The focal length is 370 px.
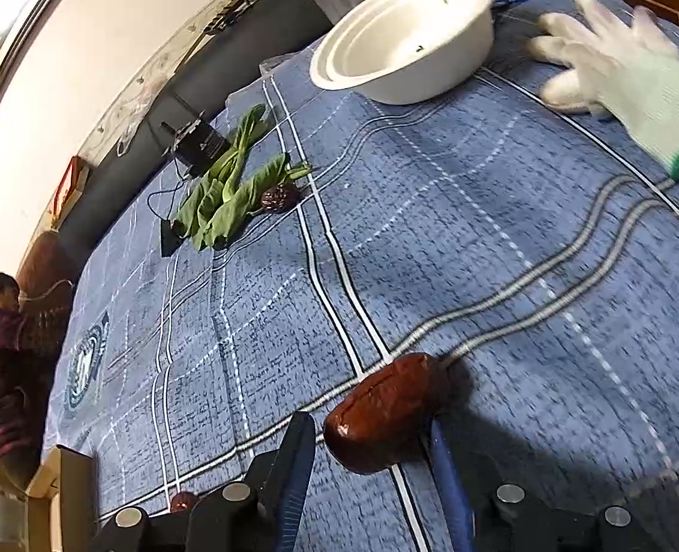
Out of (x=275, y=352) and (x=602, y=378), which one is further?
(x=275, y=352)

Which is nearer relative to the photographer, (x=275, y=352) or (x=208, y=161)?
(x=275, y=352)

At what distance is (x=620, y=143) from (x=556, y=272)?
81 mm

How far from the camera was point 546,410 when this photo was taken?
0.323 feet

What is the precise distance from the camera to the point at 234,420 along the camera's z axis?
18.1cm

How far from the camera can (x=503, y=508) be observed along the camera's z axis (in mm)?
62

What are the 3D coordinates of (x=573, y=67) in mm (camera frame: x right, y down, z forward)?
(116, -114, 140)

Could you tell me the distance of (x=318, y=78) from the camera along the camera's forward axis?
0.785 ft

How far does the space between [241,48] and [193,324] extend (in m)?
1.099

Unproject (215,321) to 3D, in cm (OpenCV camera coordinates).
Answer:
(-8.2, 2.9, 23.3)

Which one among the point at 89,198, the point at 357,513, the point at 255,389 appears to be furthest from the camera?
the point at 89,198

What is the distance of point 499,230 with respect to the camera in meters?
0.144

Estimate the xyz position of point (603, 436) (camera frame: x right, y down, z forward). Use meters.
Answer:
(0.080, 0.047, 0.083)

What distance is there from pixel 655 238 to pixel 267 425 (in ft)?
0.596

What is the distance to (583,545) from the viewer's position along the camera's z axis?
0.161ft

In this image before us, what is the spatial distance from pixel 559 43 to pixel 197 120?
1.284ft

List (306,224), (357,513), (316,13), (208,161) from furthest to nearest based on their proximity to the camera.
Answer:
(316,13) > (208,161) > (306,224) > (357,513)

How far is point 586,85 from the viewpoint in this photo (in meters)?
0.131

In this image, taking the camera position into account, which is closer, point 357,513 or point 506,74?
point 357,513

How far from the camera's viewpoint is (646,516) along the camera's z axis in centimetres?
6.1

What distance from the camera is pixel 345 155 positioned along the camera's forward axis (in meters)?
0.243

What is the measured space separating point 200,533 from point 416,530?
80 millimetres

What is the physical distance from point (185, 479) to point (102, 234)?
155.8cm
